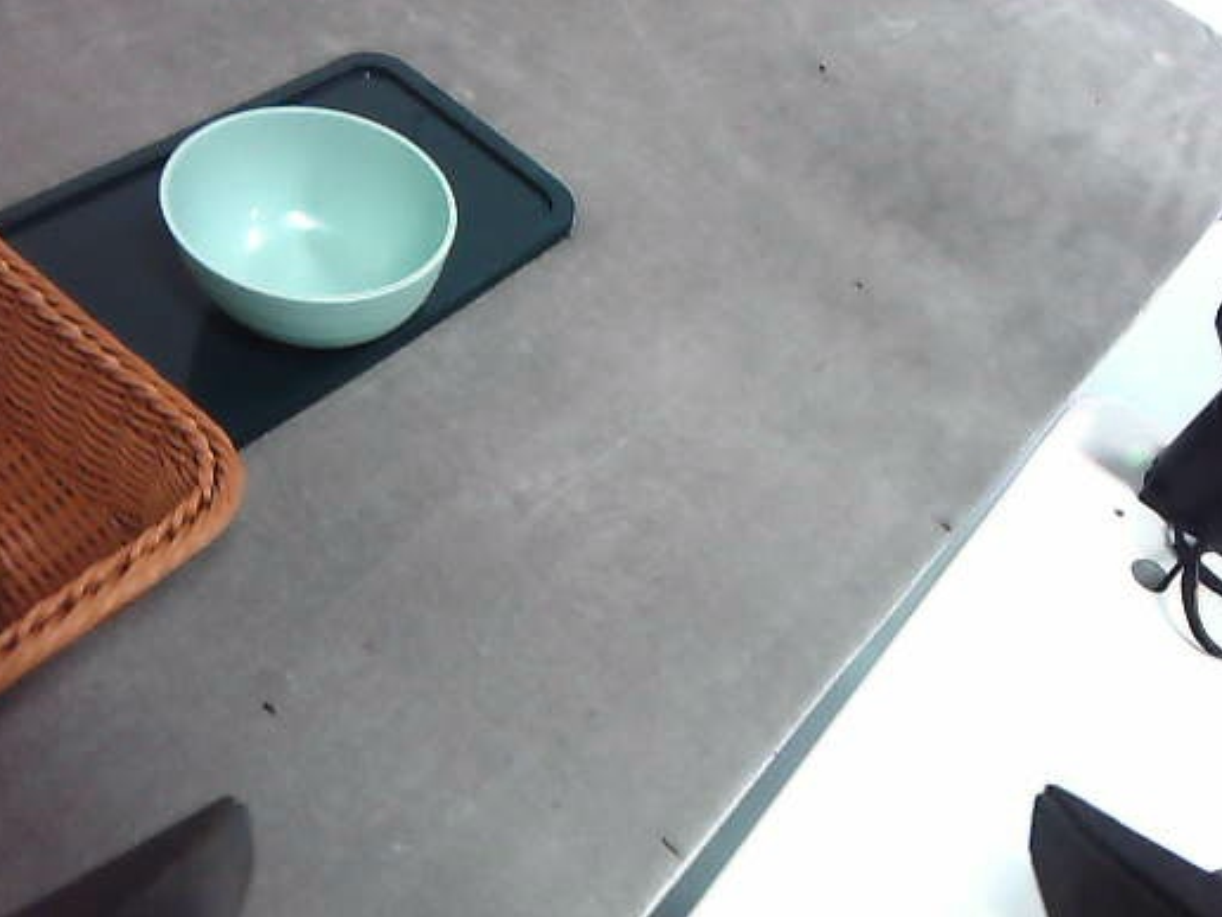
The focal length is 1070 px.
Prompt: To move the mint-green bowl at (x=309, y=216) farther from the frame's centre, would a left or right pan of the camera help?
Response: right

Prompt: Suppose a fan blew on the basket at (x=93, y=472) from the side that faces away from the centre of the picture. Which way would it get pushed, left or right?
Response: right

